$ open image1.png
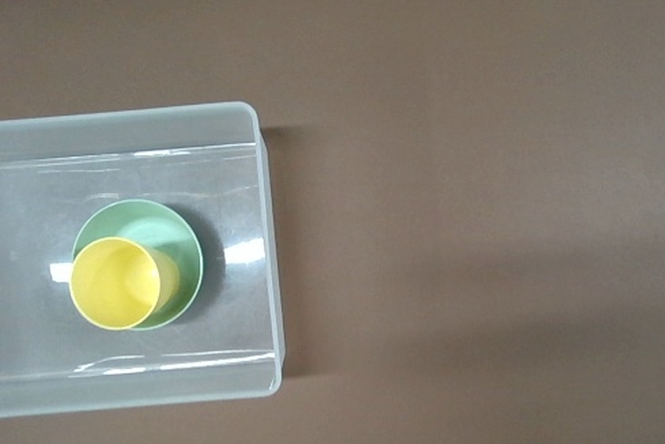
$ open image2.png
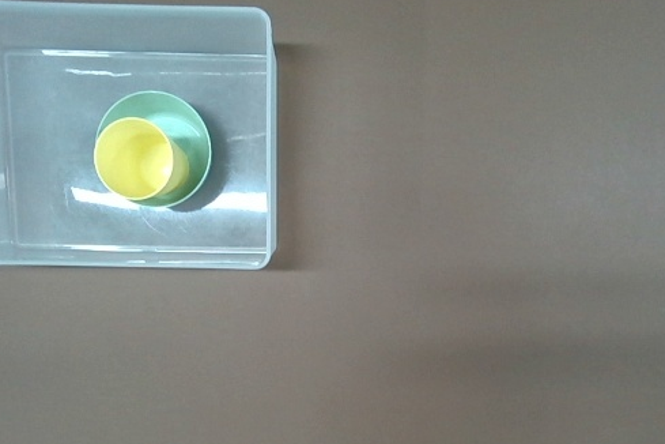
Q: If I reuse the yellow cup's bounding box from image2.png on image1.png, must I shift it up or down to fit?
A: Down.
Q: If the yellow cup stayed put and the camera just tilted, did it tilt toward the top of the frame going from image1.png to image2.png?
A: No.
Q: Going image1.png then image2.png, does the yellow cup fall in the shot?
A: No.
